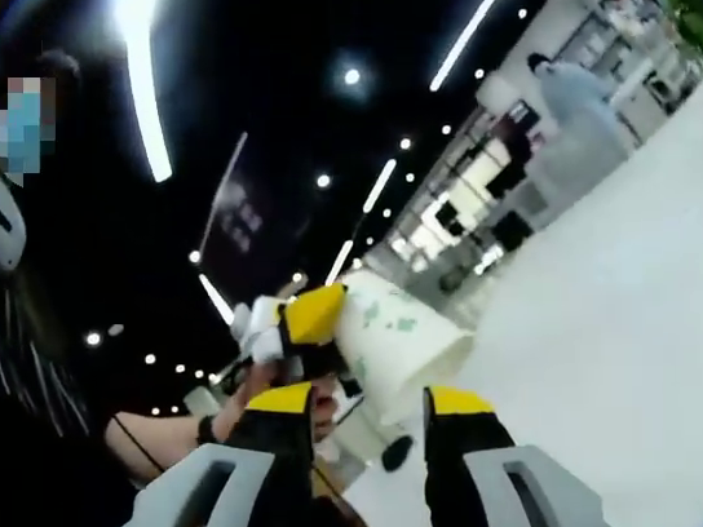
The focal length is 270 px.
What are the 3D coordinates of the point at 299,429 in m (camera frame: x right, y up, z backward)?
(-0.017, -0.052, -0.074)

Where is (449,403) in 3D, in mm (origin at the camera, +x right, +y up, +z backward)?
(36, -52, -88)

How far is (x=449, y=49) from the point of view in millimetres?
2588

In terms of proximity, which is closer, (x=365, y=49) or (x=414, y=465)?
(x=414, y=465)

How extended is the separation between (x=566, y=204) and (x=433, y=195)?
4.933 meters

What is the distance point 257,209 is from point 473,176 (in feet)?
17.965

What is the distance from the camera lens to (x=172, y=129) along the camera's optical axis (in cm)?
170.9

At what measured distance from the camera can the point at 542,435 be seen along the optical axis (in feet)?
0.773

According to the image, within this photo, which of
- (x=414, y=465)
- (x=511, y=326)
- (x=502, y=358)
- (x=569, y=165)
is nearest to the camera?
(x=414, y=465)

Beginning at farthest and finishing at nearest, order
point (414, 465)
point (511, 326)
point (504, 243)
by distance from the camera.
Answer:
point (504, 243)
point (511, 326)
point (414, 465)

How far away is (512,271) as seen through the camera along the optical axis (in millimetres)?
939

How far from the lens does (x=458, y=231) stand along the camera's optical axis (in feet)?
15.728

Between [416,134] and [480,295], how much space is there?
289.2cm

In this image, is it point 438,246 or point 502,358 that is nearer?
point 502,358

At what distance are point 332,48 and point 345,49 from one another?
0.552 feet

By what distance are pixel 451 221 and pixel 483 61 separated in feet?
10.188

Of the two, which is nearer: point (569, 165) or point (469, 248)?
point (569, 165)

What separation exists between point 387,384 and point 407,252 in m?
5.765

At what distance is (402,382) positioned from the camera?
121mm

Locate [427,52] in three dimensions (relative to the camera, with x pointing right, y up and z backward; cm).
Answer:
(94.0, 278.5, -271.5)

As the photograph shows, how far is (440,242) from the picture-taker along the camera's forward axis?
214.82 inches

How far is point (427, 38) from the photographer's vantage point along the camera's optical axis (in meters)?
2.488

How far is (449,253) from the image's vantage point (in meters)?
5.356
